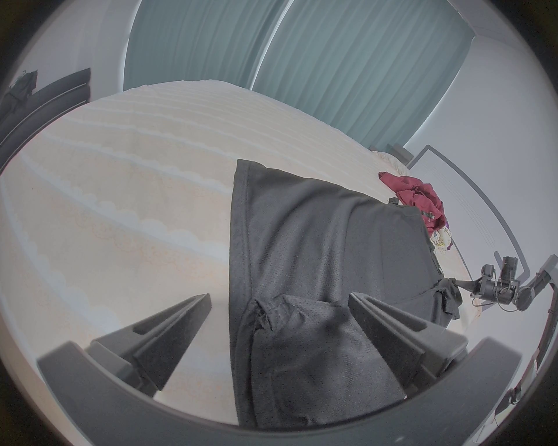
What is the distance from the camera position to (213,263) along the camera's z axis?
4.30 inches

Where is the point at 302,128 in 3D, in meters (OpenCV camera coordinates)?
(0.095, -0.375, 0.539)

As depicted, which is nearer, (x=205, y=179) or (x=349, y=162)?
(x=205, y=179)

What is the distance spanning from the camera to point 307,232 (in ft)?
0.542

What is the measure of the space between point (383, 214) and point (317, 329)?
0.313 metres

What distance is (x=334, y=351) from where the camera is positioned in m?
0.092

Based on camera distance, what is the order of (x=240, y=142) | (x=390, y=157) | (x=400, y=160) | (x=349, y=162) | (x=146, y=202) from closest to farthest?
(x=146, y=202) → (x=240, y=142) → (x=349, y=162) → (x=390, y=157) → (x=400, y=160)

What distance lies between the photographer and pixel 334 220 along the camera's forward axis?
19.8 centimetres

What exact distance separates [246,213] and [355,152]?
0.819m

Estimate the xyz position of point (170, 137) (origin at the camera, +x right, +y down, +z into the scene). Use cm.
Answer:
(-17.0, -13.4, 18.7)

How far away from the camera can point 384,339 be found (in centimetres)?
5.0

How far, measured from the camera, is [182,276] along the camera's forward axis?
93 millimetres

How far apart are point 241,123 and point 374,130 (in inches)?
69.31

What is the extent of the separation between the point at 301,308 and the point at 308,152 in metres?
0.356

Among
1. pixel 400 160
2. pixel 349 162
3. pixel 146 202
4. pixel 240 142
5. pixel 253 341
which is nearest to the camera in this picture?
pixel 253 341

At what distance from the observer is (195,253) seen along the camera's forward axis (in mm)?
108

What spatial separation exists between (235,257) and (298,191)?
125 millimetres

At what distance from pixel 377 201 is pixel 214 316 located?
0.388 metres

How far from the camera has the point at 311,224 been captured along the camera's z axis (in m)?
0.176

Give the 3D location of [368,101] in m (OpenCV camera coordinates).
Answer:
(0.918, -1.234, 1.129)

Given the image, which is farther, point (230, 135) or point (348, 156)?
point (348, 156)

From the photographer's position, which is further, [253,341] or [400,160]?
[400,160]

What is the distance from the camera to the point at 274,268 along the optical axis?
0.409ft
